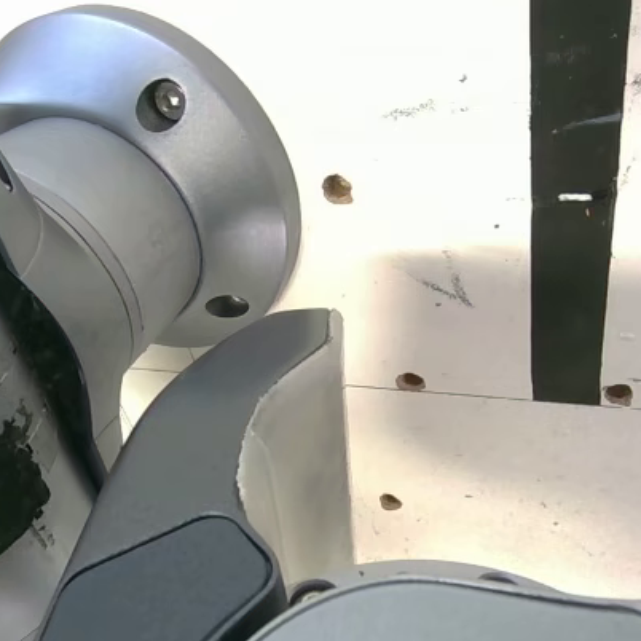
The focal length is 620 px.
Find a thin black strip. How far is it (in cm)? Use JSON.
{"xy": [579, 26], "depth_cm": 13.2}
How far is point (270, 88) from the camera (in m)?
0.16
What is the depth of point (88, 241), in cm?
13.8
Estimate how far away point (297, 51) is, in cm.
15.4
